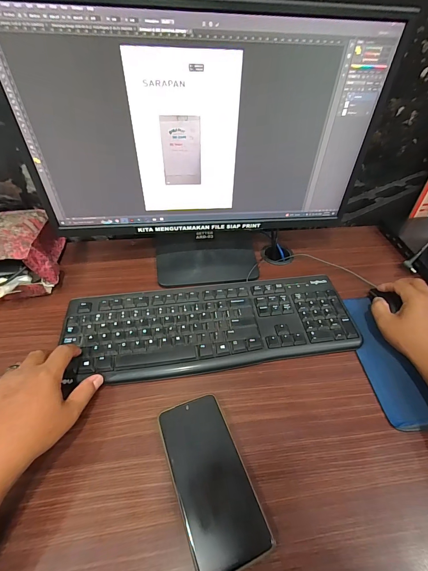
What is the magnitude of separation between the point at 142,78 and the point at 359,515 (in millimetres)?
551

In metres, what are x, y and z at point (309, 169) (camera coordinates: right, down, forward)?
(0.153, -0.185, 0.461)

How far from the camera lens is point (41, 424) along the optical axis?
0.291 m

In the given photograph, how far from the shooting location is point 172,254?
54.9 cm

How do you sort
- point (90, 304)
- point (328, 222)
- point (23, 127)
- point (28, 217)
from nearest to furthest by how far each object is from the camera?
point (23, 127)
point (90, 304)
point (28, 217)
point (328, 222)

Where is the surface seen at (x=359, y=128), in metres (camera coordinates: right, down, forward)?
(0.215, -0.230, 0.424)

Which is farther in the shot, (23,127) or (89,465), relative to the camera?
(23,127)

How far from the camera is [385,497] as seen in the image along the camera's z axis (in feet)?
0.991

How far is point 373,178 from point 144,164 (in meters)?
0.480

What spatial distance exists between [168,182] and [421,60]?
1.484 ft

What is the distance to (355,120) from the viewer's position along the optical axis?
1.365 ft

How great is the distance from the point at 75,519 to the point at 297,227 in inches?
25.07

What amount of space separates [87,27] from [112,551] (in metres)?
0.539

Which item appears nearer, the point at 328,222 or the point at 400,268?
the point at 400,268

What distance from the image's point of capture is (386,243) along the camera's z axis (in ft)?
2.015

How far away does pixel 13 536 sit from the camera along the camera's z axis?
0.282 m

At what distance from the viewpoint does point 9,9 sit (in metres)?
0.308

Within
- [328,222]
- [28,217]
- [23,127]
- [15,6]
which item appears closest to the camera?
[15,6]

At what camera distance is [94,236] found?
636mm

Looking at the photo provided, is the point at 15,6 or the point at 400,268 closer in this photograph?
the point at 15,6

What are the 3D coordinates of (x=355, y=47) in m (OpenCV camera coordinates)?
(0.175, -0.294, 0.358)

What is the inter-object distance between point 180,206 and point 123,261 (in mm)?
170

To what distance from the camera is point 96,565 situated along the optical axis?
0.266 m
